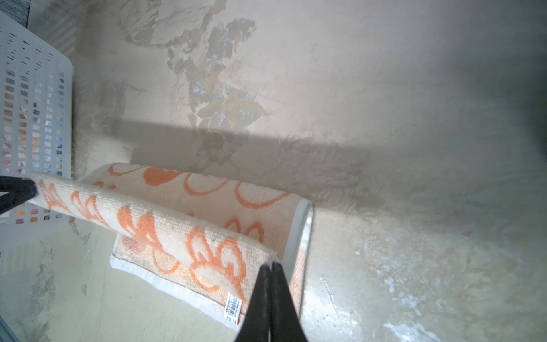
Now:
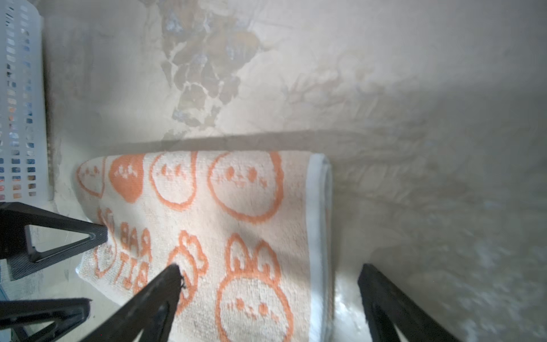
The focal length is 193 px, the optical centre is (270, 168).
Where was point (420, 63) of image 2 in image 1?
[356, 132]
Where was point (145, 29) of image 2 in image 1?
[174, 89]
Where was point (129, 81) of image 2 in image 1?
[159, 125]
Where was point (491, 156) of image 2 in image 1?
[393, 184]
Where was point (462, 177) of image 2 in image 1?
[380, 195]
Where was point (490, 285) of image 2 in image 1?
[398, 255]
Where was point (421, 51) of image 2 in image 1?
[356, 125]
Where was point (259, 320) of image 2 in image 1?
hidden
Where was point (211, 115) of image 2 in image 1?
[228, 154]
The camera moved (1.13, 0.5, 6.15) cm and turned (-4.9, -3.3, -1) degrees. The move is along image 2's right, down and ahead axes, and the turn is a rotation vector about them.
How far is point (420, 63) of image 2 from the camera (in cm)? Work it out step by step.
Match in image 1: (356, 132)
Lens distortion: small, but non-square pixels can throw off triangulation
Depth by eye ≈ 8.6 cm
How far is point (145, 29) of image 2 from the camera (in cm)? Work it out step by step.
Match in image 1: (174, 89)
Lens distortion: small, but non-square pixels can throw off triangulation
Depth by eye ≈ 17.8 cm
